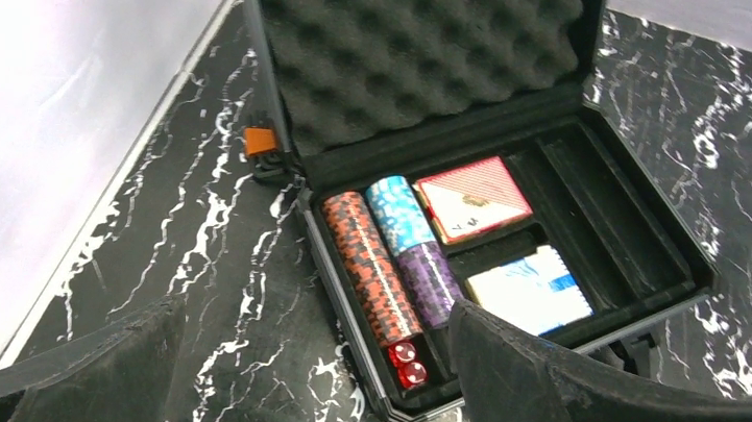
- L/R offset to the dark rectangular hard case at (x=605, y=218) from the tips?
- The side-to-side move that centers the gripper on the dark rectangular hard case at (x=605, y=218) is 11.1in right.
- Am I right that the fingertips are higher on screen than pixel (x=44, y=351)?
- Yes.
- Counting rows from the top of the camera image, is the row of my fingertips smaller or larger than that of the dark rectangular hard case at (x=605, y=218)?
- The row number is larger for the fingertips.
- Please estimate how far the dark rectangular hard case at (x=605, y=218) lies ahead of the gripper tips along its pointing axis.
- Only counting the approach direction, the dark rectangular hard case at (x=605, y=218) is forward of the fingertip plane by 9.0in.
